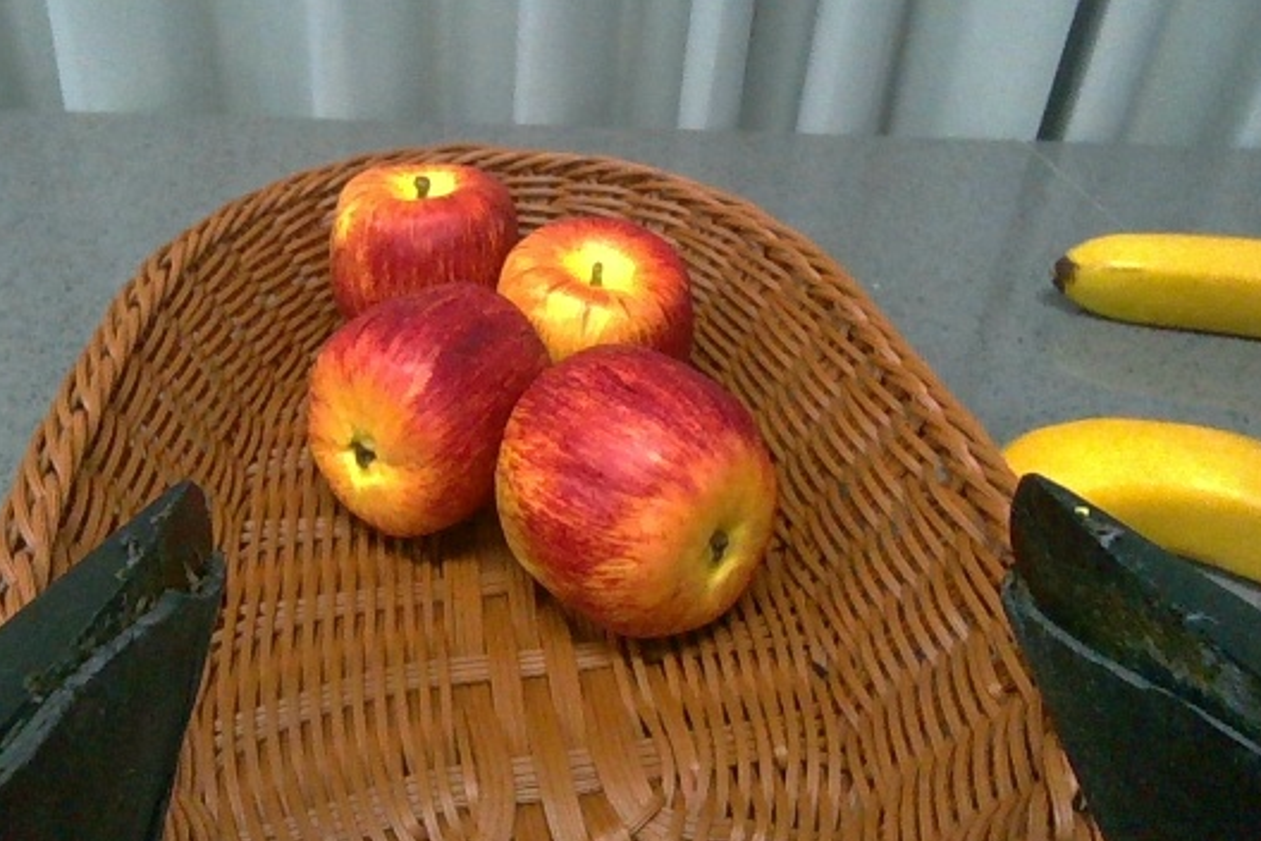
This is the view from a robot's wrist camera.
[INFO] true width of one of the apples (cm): 7.4
